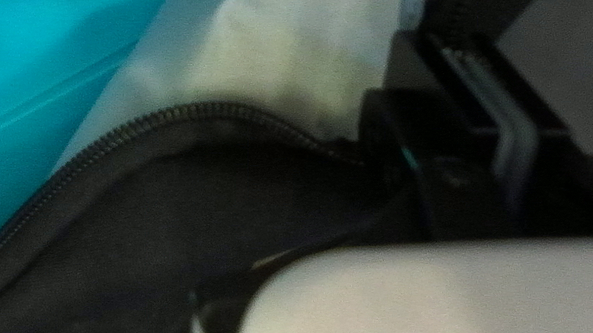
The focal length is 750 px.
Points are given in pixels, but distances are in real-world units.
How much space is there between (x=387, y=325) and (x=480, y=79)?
0.252 ft

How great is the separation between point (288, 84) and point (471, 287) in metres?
0.102

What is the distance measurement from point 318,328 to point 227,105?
9.8 centimetres

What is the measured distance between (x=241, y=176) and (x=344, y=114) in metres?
0.034

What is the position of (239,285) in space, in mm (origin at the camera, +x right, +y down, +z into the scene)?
(-9, 17, 113)

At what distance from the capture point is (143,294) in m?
0.180

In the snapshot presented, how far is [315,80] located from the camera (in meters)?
0.186

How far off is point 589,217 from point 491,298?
0.154ft

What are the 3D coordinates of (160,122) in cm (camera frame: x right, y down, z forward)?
(-3.1, -1.0, 17.0)

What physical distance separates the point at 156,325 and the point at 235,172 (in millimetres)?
49

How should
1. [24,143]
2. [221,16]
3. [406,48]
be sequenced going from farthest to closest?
[24,143]
[221,16]
[406,48]

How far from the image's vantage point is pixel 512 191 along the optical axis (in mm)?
142

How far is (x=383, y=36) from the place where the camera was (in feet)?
0.598

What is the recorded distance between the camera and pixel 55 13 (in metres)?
0.214

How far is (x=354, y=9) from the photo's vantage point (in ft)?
0.593

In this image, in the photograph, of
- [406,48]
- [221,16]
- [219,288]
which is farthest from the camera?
[221,16]

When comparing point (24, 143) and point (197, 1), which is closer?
point (197, 1)

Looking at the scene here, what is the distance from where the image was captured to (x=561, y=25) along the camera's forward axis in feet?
2.015

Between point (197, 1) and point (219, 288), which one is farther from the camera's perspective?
point (197, 1)

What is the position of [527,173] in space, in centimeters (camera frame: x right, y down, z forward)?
(3.8, 0.1, 14.0)

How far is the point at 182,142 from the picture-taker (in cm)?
17.1

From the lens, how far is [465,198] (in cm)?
12.3

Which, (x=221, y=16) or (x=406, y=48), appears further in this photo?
(x=221, y=16)
